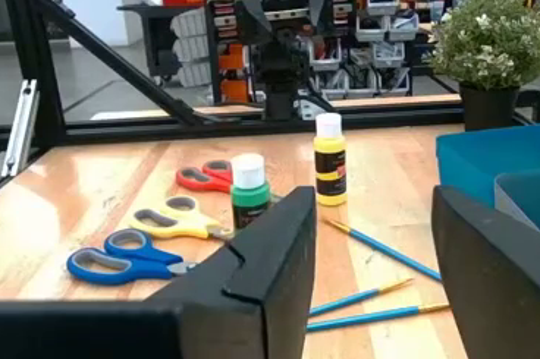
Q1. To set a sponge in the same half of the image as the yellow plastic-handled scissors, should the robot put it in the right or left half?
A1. Left

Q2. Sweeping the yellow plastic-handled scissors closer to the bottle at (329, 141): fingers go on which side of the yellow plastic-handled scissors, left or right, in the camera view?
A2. Left

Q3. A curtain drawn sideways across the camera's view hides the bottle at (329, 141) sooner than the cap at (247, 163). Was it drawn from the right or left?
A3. Right

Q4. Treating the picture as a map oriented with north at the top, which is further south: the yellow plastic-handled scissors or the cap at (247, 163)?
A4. The yellow plastic-handled scissors

